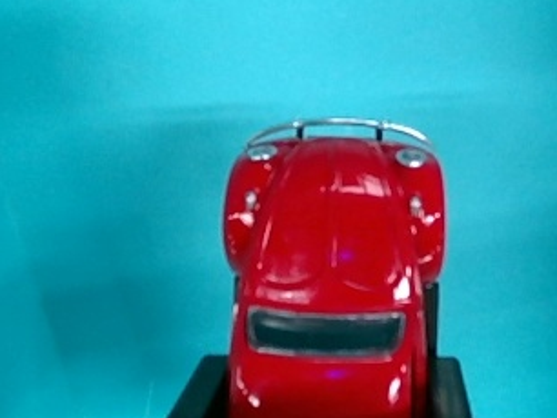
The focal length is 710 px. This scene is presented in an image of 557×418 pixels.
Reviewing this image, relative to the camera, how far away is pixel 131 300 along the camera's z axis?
9.90 inches

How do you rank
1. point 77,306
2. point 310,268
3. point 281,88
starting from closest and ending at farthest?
point 310,268, point 281,88, point 77,306

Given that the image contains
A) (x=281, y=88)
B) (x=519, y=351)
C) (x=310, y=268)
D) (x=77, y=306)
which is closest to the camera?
(x=310, y=268)

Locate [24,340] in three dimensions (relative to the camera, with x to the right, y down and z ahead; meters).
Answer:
(-0.078, 0.040, 0.237)

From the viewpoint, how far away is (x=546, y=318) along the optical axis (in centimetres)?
27.3

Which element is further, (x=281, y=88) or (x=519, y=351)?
(x=519, y=351)

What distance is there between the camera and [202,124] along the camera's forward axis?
22.8 cm

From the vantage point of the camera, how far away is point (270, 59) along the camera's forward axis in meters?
0.22

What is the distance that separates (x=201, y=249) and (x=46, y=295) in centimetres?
5.2

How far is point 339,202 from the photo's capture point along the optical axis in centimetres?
14.1

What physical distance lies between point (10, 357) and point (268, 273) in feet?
0.41

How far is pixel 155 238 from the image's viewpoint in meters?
0.24

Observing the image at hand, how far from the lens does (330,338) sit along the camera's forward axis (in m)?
0.13

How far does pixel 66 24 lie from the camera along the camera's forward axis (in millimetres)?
212

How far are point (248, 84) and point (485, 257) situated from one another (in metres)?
0.11

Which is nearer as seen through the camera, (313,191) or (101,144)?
(313,191)

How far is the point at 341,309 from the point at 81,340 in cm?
15.0

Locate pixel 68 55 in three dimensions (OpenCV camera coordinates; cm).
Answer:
(-6.2, -4.6, 21.6)

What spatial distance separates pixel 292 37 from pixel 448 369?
0.12 m

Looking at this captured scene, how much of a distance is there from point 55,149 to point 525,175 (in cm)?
15.8

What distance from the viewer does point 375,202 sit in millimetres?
141

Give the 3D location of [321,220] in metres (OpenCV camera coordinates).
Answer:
(0.009, 0.002, 0.140)

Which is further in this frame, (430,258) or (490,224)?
(490,224)
